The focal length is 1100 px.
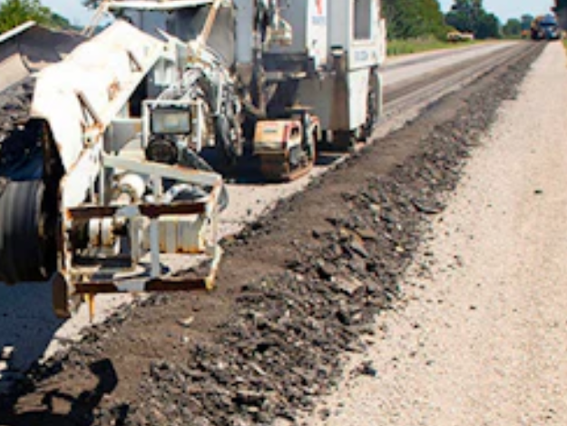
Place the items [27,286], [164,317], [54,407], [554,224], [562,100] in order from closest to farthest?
[54,407]
[164,317]
[27,286]
[554,224]
[562,100]

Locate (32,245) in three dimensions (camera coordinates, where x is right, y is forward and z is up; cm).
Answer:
(-124, 539, -17)

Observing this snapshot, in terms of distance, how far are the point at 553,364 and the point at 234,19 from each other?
22.3 feet

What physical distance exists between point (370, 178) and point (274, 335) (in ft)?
21.3

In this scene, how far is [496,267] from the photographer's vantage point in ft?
31.2

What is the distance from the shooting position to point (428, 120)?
74.0 ft

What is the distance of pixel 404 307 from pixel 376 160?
7.13 metres

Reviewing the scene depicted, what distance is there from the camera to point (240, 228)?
1067 cm

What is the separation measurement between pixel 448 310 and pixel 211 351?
2.41 metres

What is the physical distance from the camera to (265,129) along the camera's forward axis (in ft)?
44.3

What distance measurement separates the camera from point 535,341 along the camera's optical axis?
733 cm

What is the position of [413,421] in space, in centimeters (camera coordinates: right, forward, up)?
(63, 583, -105)

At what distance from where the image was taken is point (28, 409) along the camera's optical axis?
5538 millimetres

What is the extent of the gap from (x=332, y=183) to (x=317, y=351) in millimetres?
5935

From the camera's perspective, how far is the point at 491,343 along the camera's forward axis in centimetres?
727

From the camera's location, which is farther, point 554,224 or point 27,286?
point 554,224

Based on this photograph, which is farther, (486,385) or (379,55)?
(379,55)

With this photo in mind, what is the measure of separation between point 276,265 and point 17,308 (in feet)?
6.30

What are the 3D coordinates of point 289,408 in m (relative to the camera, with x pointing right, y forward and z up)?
(0.02, 5.94, -1.02)

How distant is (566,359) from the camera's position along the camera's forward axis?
6996 mm

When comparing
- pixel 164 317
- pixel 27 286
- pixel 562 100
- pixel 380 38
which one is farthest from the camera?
pixel 562 100

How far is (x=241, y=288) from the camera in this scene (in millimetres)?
7536

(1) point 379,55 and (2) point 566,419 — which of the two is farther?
(1) point 379,55
